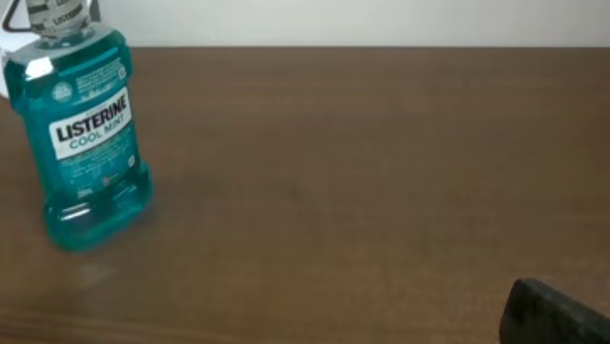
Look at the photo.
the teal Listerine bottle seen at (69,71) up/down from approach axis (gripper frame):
Down: 0.042 m
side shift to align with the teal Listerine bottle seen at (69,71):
Left: 0.092 m
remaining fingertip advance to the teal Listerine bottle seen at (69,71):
0.222 m
